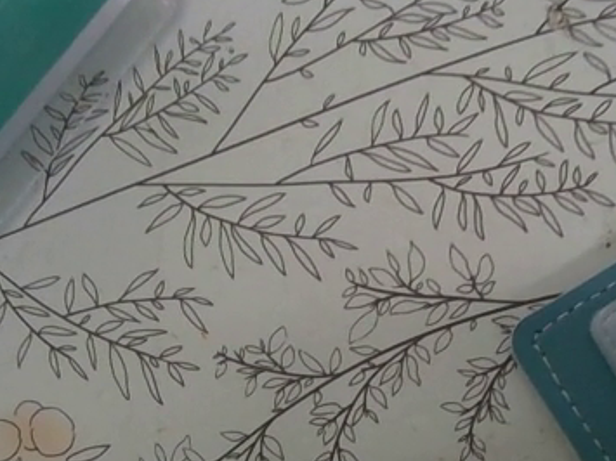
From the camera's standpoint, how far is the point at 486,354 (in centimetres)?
11.2

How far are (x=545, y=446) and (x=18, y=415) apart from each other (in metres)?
0.10

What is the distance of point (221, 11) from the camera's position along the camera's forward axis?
13.5 cm

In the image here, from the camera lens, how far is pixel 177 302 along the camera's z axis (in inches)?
5.08

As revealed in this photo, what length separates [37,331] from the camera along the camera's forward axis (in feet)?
0.45

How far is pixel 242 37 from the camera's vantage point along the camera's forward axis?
0.13 m

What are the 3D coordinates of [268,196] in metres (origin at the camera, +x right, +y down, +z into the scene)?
(-0.007, -0.006, 0.127)

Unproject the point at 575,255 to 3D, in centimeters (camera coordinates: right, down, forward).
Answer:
(4.5, 0.4, 11.1)

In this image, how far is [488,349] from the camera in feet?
0.37

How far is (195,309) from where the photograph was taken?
0.420 ft

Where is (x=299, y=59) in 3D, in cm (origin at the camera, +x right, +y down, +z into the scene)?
(-0.1, -3.1, 12.9)

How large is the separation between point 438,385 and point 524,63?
0.191 feet

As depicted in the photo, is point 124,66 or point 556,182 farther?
point 124,66

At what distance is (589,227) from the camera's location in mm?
111

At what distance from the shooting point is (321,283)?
0.400ft

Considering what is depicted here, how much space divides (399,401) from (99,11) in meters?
0.09

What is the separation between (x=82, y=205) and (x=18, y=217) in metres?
0.01

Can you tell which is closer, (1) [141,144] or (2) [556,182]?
(2) [556,182]

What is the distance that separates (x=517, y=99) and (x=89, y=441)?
3.92 inches

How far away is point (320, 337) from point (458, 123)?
0.04 m

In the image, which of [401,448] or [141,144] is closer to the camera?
[401,448]
